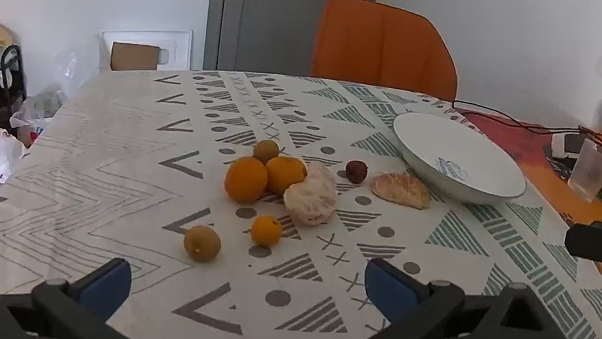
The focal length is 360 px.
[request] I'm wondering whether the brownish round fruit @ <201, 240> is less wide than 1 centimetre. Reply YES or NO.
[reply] NO
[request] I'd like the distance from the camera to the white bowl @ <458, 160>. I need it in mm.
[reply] 451 millimetres
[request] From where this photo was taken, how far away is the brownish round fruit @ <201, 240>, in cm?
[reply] 25.4 centimetres
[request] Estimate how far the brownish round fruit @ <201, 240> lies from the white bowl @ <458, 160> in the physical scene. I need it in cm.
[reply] 39.5 centimetres
